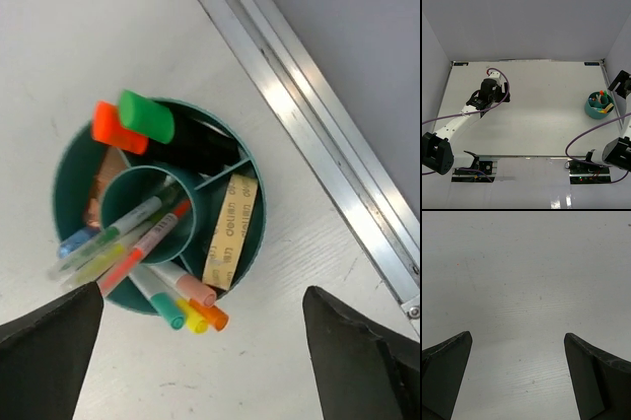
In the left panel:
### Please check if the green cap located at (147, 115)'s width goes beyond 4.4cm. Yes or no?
no

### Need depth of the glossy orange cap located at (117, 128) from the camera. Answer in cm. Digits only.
24.9

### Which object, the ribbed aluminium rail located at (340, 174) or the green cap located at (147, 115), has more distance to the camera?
ribbed aluminium rail

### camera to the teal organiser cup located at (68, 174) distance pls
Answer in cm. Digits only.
28.5

